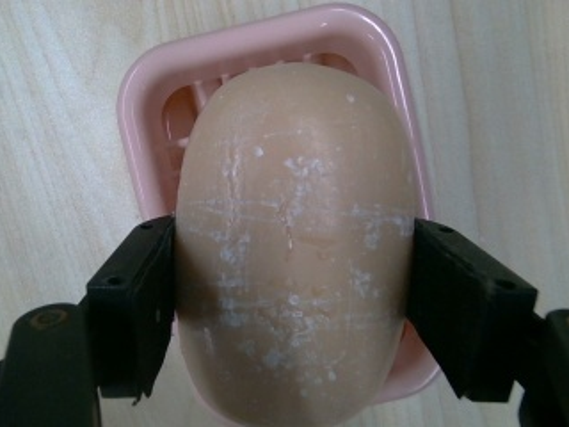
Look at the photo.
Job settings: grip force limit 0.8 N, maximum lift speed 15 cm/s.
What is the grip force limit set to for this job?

0.8 N

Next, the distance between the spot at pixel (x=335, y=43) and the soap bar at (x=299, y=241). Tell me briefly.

Best guess: 2.6 inches.

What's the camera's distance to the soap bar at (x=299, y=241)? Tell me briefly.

I'd say 2.9 inches.

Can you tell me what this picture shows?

A black gripper holds a tan, oval bar of soap with whitish marks above a pink plastic dish on a light wood-grain surface.

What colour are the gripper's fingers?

The gripper's fingers are black.

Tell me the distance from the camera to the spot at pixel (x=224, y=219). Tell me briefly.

About 3.0 inches from the camera.

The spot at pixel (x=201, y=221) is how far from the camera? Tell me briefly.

Approximately 3.0 inches.

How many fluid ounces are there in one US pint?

There are 16 US fluid ounces in one US pint.

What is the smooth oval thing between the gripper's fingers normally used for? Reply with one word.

Washing

